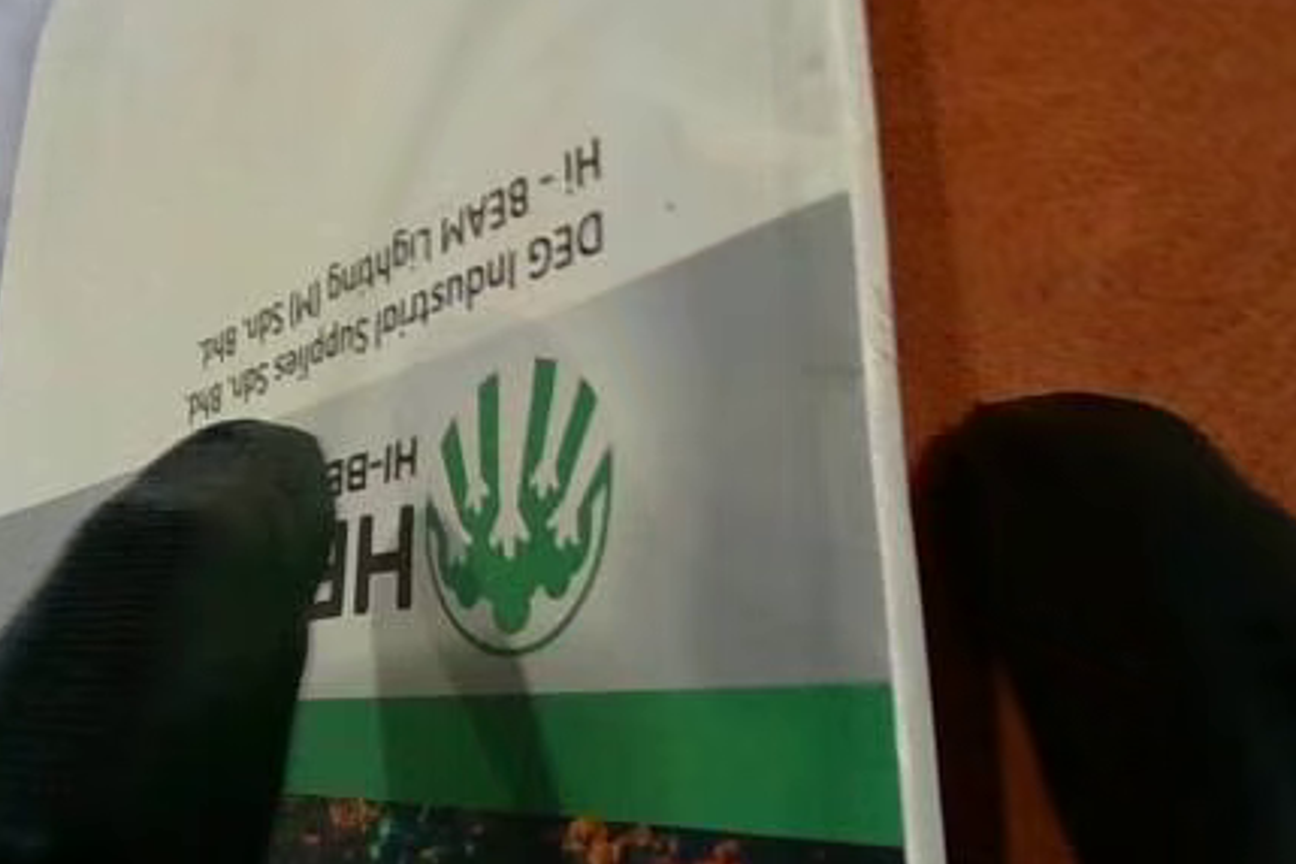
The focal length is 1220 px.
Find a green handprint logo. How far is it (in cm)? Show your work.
Location: (521, 481)
Edge pixels: (498, 652), (539, 362)
Size in pixels = √((539 − 498)² + (652 − 362)²) = 293 px
Actual size ≈ 2.6 cm
Distance = focal length × actual size ÷ size in pixels = 1220 × 2.6 ÷ 293 = 10.8 cm
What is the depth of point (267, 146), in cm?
16.1
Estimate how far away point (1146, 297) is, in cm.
9.9
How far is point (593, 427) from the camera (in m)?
0.11
